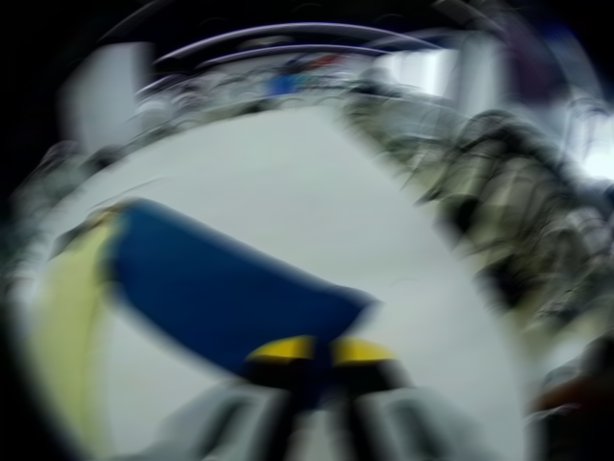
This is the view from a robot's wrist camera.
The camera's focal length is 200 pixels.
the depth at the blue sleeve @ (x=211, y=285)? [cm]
14 centimetres
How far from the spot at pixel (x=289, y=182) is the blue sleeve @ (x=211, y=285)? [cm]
16 centimetres
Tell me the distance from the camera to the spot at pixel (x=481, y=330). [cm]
10 centimetres
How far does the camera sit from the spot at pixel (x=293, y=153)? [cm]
33 centimetres
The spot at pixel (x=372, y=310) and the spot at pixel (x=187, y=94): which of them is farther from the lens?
the spot at pixel (x=187, y=94)
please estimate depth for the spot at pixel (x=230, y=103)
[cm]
161 centimetres
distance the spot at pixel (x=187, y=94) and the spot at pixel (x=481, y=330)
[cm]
565 centimetres
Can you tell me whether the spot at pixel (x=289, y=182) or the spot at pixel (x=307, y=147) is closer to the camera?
the spot at pixel (x=289, y=182)
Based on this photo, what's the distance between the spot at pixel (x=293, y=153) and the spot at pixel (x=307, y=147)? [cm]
4 centimetres
